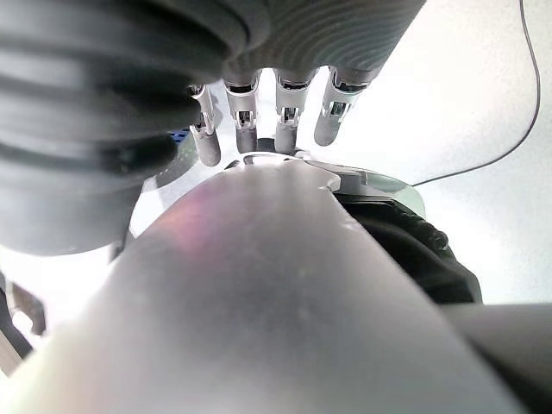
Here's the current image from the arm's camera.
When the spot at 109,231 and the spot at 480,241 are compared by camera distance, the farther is the spot at 480,241.
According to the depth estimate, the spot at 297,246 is 8 centimetres from the camera.
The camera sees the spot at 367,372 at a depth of 4 centimetres.
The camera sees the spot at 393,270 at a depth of 7 centimetres.
